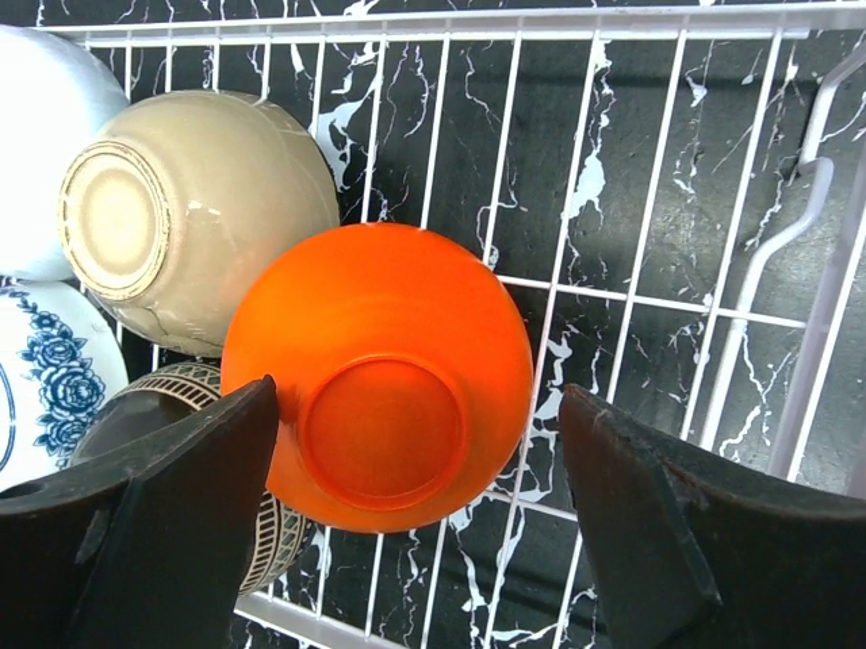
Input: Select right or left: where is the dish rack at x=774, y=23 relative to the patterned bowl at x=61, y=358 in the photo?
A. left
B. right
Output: B
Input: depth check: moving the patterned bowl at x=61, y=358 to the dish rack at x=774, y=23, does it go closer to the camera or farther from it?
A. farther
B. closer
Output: B
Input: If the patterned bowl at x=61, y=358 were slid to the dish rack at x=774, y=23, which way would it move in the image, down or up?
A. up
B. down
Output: A
